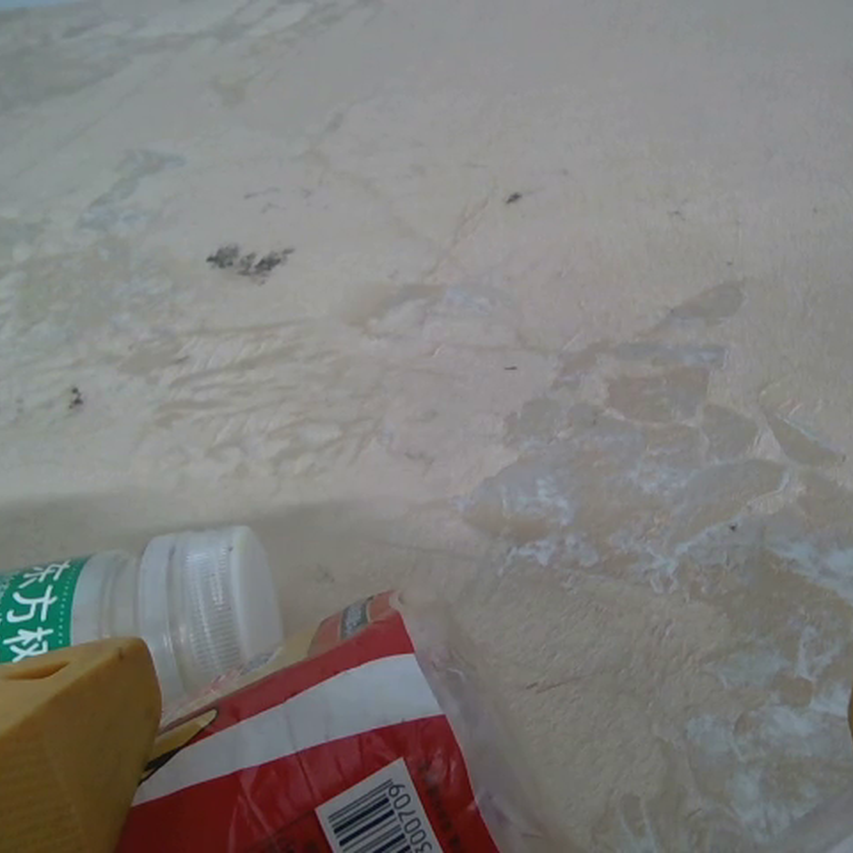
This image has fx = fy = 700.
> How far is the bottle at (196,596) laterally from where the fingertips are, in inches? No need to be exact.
2 left
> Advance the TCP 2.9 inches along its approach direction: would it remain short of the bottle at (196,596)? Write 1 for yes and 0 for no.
0
